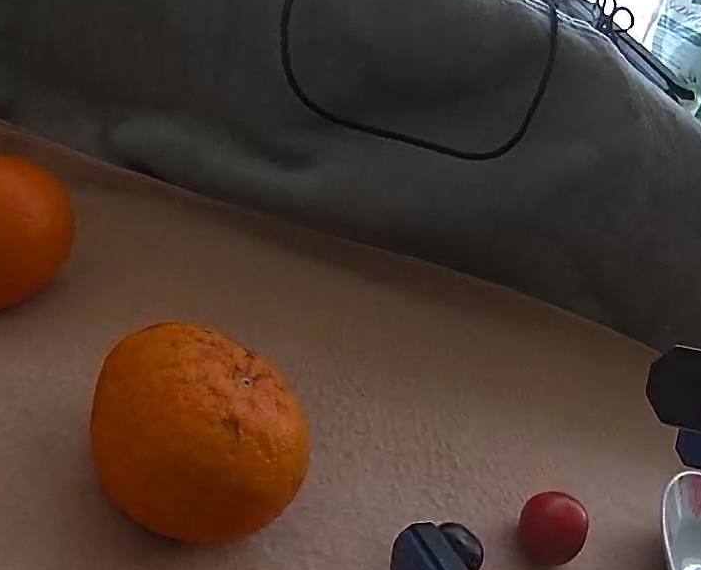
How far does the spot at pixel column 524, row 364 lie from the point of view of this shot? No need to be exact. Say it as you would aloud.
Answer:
fifteen inches
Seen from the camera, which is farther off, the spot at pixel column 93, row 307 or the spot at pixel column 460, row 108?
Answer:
the spot at pixel column 460, row 108
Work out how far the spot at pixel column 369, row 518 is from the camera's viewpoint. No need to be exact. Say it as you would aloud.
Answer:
nine inches
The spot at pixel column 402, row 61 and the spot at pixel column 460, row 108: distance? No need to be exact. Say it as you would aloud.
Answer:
two inches
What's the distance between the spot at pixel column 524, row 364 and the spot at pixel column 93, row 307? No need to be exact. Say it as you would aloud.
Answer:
ten inches
